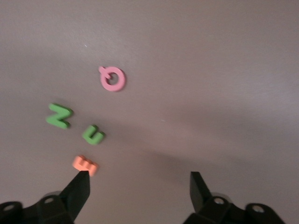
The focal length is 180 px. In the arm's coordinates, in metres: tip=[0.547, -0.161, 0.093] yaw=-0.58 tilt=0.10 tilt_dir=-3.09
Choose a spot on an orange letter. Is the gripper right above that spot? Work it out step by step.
Orange letter: at (85, 164)
Where the gripper would land: (149, 146)
Offset right in the image ≈ -0.096 m
Offset up in the image ≈ -0.026 m
Image right, in the arm's axes = (cos(yaw), sin(yaw)) = (cos(-0.58), sin(-0.58)) = (0.836, -0.548)
Image up, in the arm's axes = (-sin(yaw), cos(yaw)) = (0.548, 0.836)
Move = offset right · image right + offset up · image up = -0.096 · (0.836, -0.548) + (-0.026) · (0.548, 0.836) = (-0.095, 0.031) m
Target = tip + move = (0.547, -0.161) + (-0.095, 0.031) = (0.452, -0.130) m
Distance to move = √((-0.095)² + 0.031²) = 0.100 m
Lined up (within 0.02 m)? 0.100 ≥ 0.02, so no
